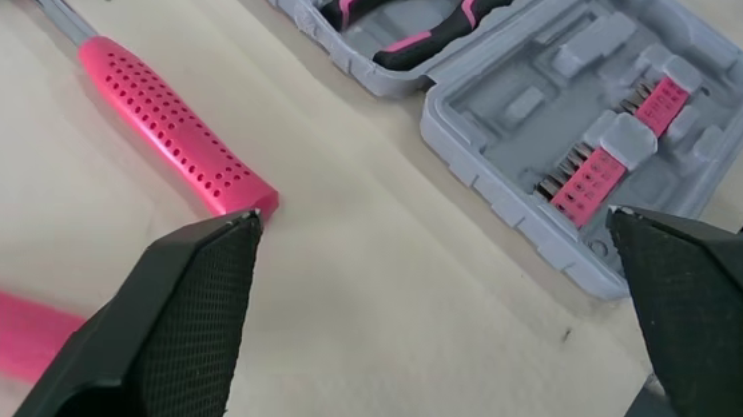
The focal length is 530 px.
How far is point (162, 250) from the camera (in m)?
0.073
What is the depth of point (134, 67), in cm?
21.0
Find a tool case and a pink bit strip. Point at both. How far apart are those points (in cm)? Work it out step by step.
Tool case: at (535, 84), depth ≈ 25.7 cm
Pink bit strip: at (581, 195), depth ≈ 21.9 cm
Difference in the image plane ≈ 5.4 cm
Depth difference = 25.7 - 21.9 = 3.8 cm
Distance = √(difference in the image plane² + depth difference²) = √(5.4² + 3.8²) = 6.6 cm
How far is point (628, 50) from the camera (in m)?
0.289
